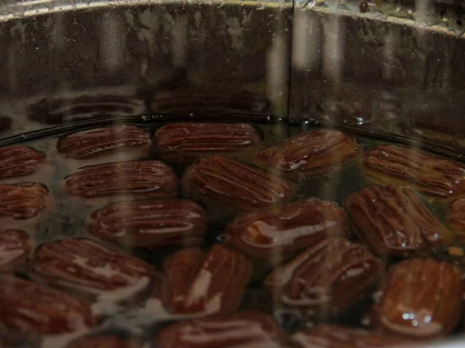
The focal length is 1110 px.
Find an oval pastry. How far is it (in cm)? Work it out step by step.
Location: (223, 337)
Endpoints: (156, 341), (286, 333)
Apparent size = sqrt((286 - 156)^2 + (341 - 333)^2) = 130 px
Physical size: about 6.8 cm
Distance from the camera = focal length * physical size / apparent size = 1110 * 6.8 / 130 = 58.1 cm
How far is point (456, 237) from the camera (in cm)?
68.9
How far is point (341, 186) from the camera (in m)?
0.750
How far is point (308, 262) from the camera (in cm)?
65.3
